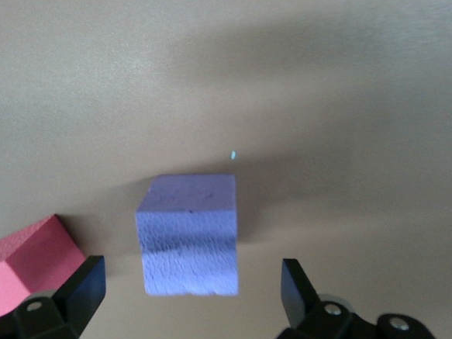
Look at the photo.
Q1. Could you work out how far sideways the hand must move to line up with the red block at <20, 264>? Reply in plain English.
A1. The left-right offset of the red block at <20, 264> with respect to the end effector is 4.4 inches to the left.

Q2. How far is the red block at <20, 264> in front of your fingers, counting only the direction they point? Reply in plain English.
A2. The remaining forward travel before the fingers are even with the red block at <20, 264> is 1.0 inches.

